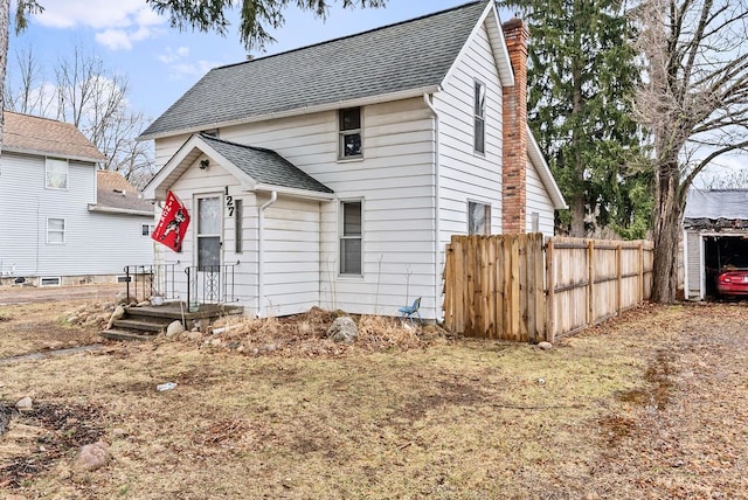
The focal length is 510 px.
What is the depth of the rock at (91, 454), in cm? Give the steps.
Edges: (72, 465), (110, 453)
Actual size ≈ 29.5 cm
Apparent size = sqrt((110 - 72)^2 + (465 - 453)^2) = 40 px
Depth = focal length * actual size / apparent size = 510 * 29.5 / 40 = 376.1 cm
